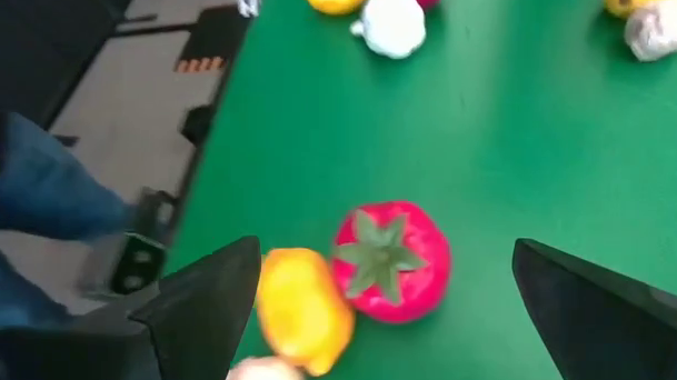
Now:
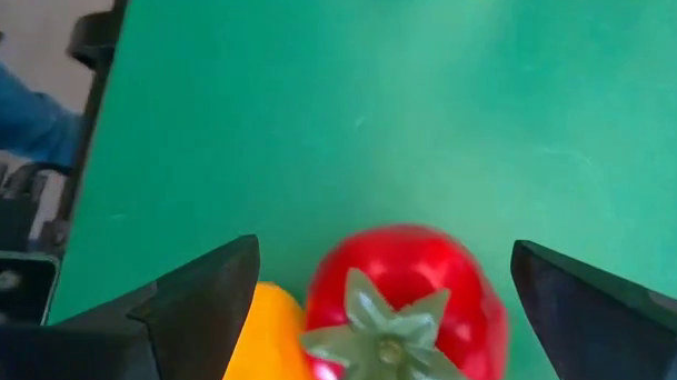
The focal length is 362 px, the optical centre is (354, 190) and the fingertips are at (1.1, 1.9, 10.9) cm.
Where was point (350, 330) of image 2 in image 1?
[355, 245]
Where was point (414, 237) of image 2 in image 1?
[393, 203]
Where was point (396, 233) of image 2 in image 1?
[383, 203]
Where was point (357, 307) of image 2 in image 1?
[358, 229]
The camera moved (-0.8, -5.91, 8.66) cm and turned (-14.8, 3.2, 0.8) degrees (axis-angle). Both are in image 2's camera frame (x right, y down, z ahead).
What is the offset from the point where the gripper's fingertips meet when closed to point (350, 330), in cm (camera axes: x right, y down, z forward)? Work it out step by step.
Match in image 1: (355, 245)
Lens distortion: small
Without the rotation = (355, 245) rotated by (14.8, -3.2, -0.8) degrees = (335, 151)
Disparity in y = 151 - 330 = -179 px
Pixels from centre = 151 - 190 = -39 px
Depth = (focal length * move down - pixels from centre * move ahead) / disparity = (362 * (-5.91) - (-39) * 8.66) / (-179) = (-2139.42 - (-337.74)) / (-179) = -1801.68 / (-179) = 10.1 cm
Right of the camera = (x - centre x) * depth / focal length = (350 - 354) * 10.1 / 362 = -0.1 cm
Down from the camera = (y - centre y) * depth / focal length = (330 - 190) * 10.1 / 362 = 3.9 cm
Offset = (right, down, depth) - fingertips = (-0.1, 3.9, 10.1) - (1.1, 1.9, 10.9) = (-1.2, 2.0, -0.8) cm
Between the fingers? maybe
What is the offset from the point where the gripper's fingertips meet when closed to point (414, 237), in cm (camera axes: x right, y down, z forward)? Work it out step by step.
Match in image 1: (393, 203)
Lens distortion: small
Without the rotation = (393, 203) rotated by (14.8, -3.2, -0.8) degrees = (373, 108)
Disparity in y = 108 - 237 = -129 px
Pixels from centre = 108 - 190 = -82 px
Depth = (focal length * move down - pixels from centre * move ahead) / disparity = (362 * (-5.91) - (-82) * 8.66) / (-129) = (-2139.42 - (-710.12)) / (-129) = -1429.3 / (-129) = 11.1 cm
Right of the camera = (x - centre x) * depth / focal length = (414 - 354) * 11.1 / 362 = 1.8 cm
Down from the camera = (y - centre y) * depth / focal length = (237 - 190) * 11.1 / 362 = 1.4 cm
Offset = (right, down, depth) - fingertips = (1.8, 1.4, 11.1) - (1.1, 1.9, 10.9) = (0.7, -0.5, 0.2) cm
Between the fingers? yes
